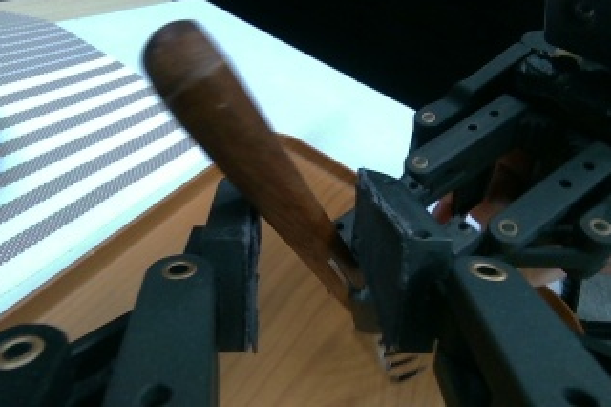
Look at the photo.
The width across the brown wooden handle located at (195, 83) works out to 1cm.
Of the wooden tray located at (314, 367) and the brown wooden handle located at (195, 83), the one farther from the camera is the wooden tray.
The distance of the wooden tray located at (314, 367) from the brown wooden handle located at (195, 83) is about 19cm.
